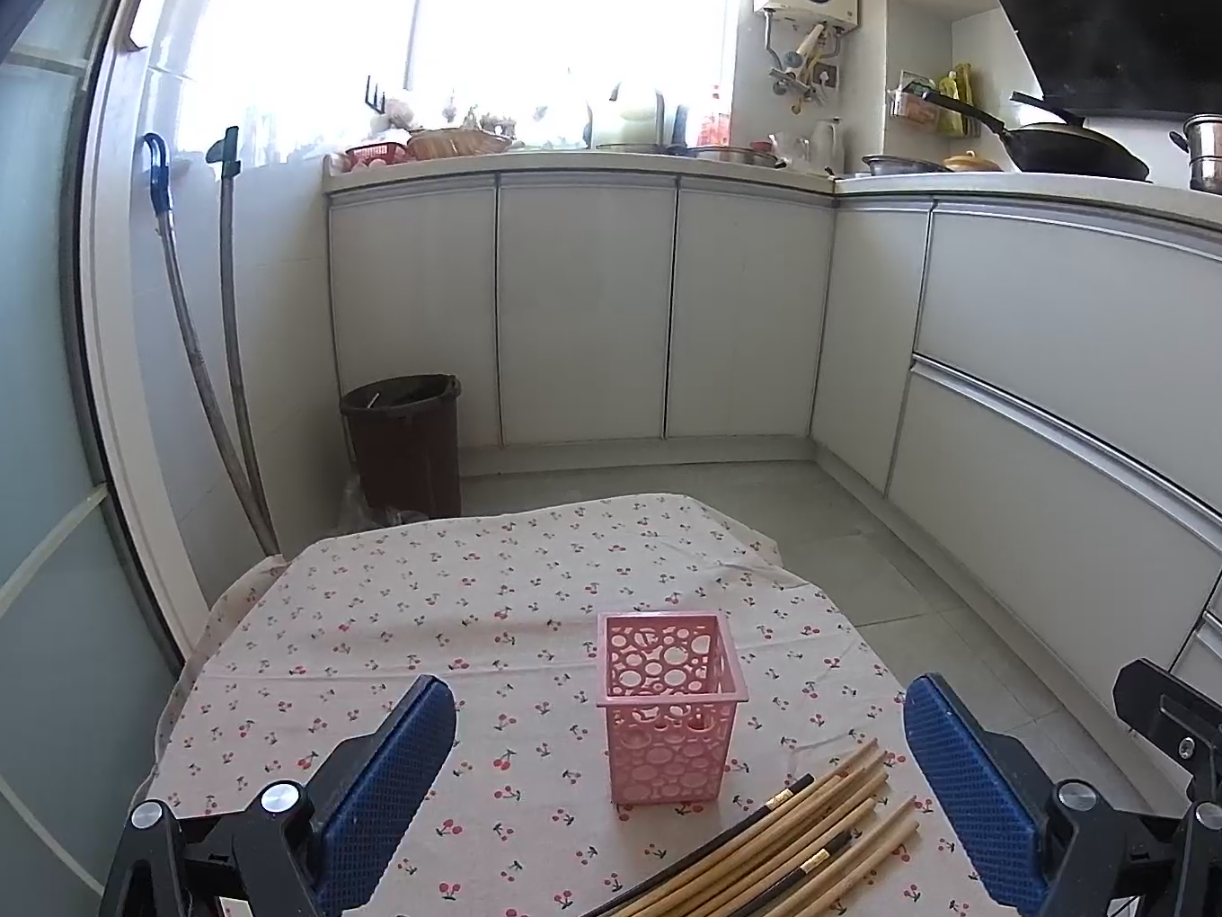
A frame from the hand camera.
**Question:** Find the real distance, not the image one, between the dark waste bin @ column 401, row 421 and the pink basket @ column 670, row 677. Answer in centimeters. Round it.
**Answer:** I get 82 centimeters.

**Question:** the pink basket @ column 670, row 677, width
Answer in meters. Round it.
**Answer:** Somewhere near 0.07 meters.

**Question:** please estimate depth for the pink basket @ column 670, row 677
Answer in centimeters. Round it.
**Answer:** Roughly 36 centimeters.

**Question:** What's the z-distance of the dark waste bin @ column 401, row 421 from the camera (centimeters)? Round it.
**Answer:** About 92 centimeters.

